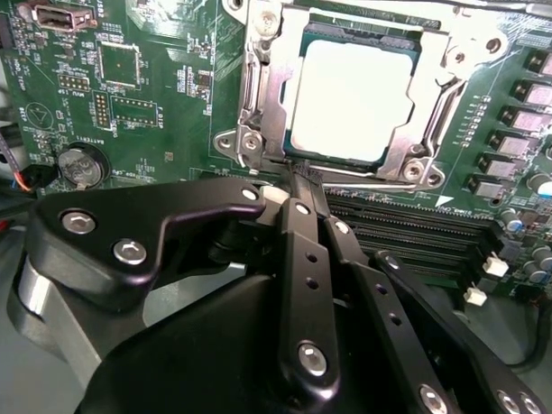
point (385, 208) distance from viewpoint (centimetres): 16.8
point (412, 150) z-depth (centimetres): 14.8
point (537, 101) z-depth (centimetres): 13.2
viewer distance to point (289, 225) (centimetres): 10.5
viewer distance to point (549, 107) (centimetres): 13.8
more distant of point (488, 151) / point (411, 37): point (488, 151)
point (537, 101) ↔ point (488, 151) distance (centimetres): 2.6
